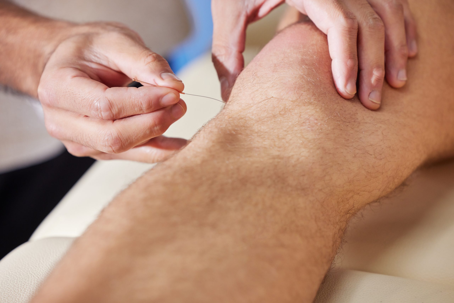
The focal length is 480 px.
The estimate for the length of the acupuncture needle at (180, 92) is 6 cm.
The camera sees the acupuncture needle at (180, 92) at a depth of 29 cm.
